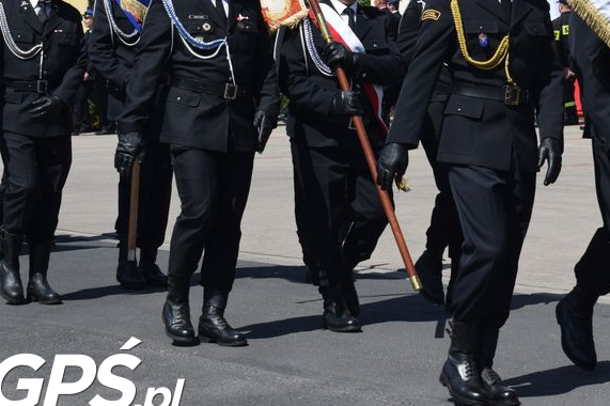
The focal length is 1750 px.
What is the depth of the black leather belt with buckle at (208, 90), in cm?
818.8
